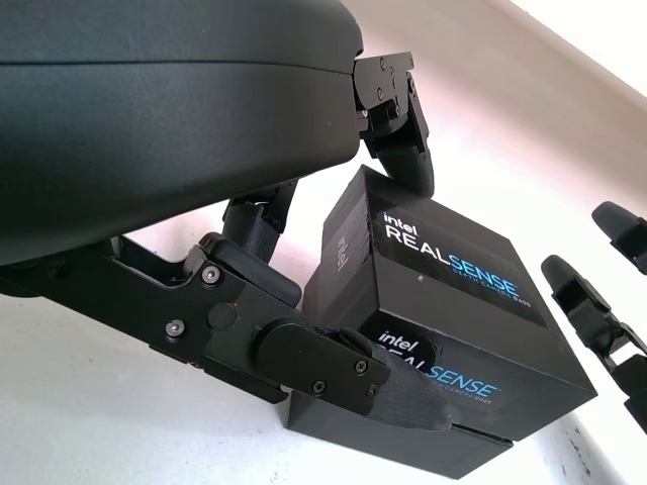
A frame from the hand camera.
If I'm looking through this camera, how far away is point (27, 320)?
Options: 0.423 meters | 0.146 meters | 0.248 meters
0.146 meters
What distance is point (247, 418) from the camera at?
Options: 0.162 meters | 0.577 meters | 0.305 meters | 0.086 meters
0.162 meters
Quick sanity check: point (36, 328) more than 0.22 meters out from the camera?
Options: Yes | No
No
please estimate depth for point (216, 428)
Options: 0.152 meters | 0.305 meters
0.152 meters
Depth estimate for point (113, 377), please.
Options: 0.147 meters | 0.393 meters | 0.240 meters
0.147 meters
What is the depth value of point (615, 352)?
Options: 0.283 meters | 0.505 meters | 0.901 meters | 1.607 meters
0.283 meters
